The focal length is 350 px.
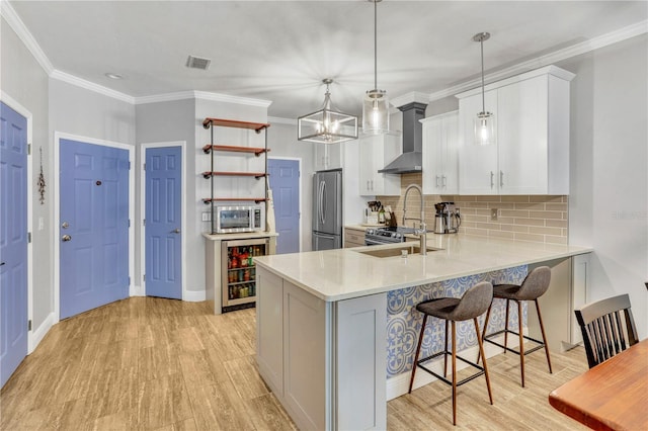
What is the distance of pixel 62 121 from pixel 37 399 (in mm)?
2819

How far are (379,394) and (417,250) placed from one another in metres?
1.65

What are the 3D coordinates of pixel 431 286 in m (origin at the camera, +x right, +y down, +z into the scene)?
(0.78, 0.52, 2.54)

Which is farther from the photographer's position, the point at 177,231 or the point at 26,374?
the point at 177,231

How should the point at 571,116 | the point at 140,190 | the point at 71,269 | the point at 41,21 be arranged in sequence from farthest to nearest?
1. the point at 140,190
2. the point at 71,269
3. the point at 571,116
4. the point at 41,21

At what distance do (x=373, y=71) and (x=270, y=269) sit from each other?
2.53 meters

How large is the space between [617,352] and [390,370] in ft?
4.12

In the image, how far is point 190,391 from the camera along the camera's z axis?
2430mm

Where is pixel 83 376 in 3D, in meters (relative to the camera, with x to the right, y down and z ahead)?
(-1.79, 1.20, 2.60)

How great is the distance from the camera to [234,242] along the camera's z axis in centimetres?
412

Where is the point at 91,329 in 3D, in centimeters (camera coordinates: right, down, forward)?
(-235, 115, 354)

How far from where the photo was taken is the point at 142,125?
463cm

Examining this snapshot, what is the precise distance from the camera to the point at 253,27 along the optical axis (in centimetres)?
279

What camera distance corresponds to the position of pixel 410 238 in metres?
4.26

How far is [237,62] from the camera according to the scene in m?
3.46

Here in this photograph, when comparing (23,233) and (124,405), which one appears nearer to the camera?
(124,405)

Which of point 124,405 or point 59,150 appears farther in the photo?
point 59,150

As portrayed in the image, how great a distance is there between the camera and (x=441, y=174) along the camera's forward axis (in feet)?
13.5

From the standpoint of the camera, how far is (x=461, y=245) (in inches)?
128

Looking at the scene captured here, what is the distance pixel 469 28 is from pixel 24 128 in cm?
374

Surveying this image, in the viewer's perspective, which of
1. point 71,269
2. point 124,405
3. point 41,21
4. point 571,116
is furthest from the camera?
point 71,269

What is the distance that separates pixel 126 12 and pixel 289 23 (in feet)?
3.92

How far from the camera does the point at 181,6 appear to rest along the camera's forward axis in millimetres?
2500
